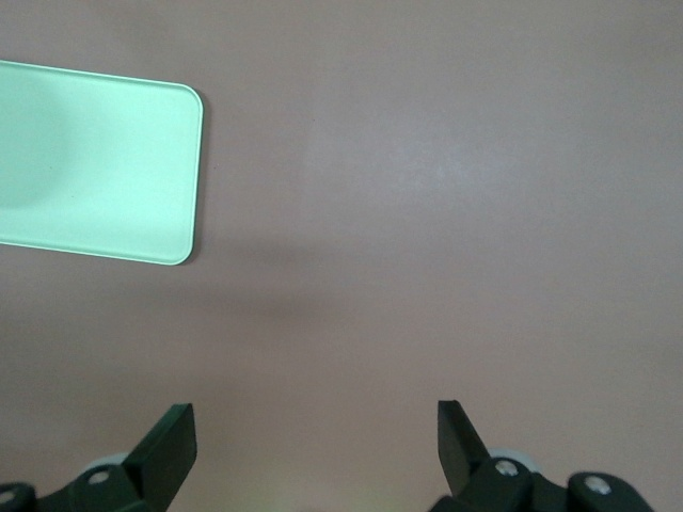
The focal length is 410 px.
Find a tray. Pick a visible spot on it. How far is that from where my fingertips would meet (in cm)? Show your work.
Where the fingertips would meet: pixel (316, 408), depth ≈ 16.4 cm
Tray: pixel (100, 148), depth ≈ 61.2 cm
Ahead = object depth - fingertip depth = 61.2 - 16.4 = 44.8 cm
Right of the fingertips ≈ -35.3 cm
Down from the fingertips ≈ -22.3 cm
Total distance = sqrt(ahead^2 + right^2 + down^2) = sqrt(44.8^2 + (-35.3)^2 + (-22.3)^2) = 61.2 cm
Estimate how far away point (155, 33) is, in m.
0.588
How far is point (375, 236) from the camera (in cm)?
62.5
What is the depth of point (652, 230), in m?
0.615
